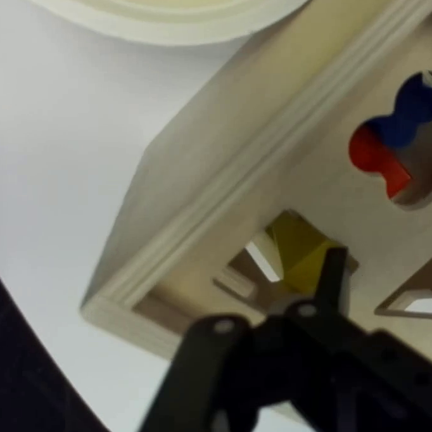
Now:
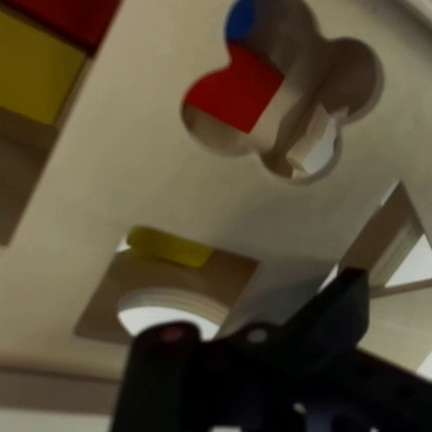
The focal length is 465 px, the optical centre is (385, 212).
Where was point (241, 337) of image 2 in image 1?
on the gripper
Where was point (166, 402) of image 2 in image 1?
on the gripper
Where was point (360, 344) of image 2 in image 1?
on the gripper
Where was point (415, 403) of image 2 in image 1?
on the gripper
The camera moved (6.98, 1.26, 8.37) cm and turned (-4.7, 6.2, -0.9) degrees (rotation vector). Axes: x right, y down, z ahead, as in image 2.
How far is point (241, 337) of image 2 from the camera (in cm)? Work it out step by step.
In image 1: it moves with the camera, so can't triangulate
Depth ≈ 10.7 cm
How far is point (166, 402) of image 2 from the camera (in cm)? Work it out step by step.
In image 1: it moves with the camera, so can't triangulate
Depth ≈ 8.5 cm
